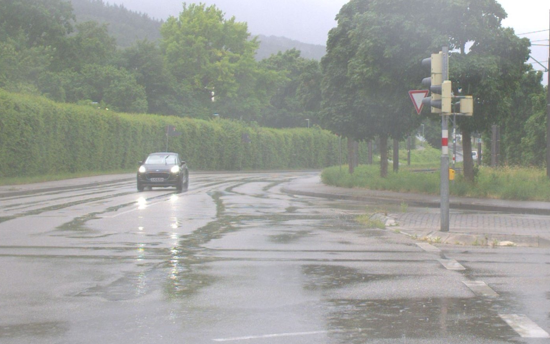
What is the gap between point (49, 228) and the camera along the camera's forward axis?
24.9 metres

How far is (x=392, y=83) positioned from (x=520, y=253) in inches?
908

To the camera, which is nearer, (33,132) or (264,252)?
(264,252)

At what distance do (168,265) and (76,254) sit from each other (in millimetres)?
2659

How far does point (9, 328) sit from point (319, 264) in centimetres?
695

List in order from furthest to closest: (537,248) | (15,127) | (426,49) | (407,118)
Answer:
(15,127), (407,118), (426,49), (537,248)

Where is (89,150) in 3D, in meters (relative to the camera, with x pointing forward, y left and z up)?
(76.55, 10.55, 1.23)

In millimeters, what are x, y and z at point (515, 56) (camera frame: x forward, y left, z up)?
(43639, -7852, 3730)

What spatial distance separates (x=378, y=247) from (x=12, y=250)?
5.44m

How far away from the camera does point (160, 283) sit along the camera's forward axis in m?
14.6

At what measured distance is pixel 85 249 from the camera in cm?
1970

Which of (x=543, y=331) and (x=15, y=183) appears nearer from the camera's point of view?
(x=543, y=331)

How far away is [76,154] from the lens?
242 feet

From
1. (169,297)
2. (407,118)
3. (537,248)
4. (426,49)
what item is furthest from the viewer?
(407,118)

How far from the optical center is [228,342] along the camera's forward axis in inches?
415

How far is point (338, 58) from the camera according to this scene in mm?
55249

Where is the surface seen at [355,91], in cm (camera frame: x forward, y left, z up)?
(5344, -319, 317)

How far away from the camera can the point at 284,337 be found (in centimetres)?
1076

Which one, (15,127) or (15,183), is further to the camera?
(15,127)

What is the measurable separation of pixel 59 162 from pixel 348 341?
59.5 meters

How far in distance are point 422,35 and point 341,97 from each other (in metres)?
12.2

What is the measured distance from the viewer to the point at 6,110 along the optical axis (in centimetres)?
5836

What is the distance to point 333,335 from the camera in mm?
11028
